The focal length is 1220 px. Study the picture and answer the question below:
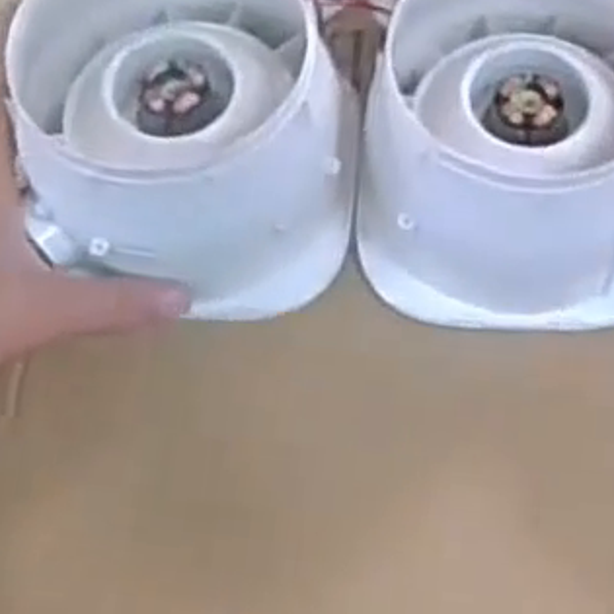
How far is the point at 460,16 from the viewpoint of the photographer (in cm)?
52.1

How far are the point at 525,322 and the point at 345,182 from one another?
98 mm

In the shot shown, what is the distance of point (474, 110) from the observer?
1.556ft

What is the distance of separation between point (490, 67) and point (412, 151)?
63 millimetres

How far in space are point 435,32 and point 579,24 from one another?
64mm

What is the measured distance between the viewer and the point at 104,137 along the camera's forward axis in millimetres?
481

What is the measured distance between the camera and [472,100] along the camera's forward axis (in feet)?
1.561

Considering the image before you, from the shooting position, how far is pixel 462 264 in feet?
1.598

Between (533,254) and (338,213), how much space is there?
88mm

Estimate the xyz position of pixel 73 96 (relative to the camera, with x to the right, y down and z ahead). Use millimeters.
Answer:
(-95, -87, 507)

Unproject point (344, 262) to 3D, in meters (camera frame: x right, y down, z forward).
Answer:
(0.016, -0.019, 0.517)

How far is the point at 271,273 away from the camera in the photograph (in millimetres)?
495

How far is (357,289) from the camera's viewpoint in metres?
0.513

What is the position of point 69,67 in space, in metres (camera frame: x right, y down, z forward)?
(-0.098, -0.100, 0.512)

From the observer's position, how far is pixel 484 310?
50.0 cm

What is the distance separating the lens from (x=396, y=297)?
50.7 centimetres
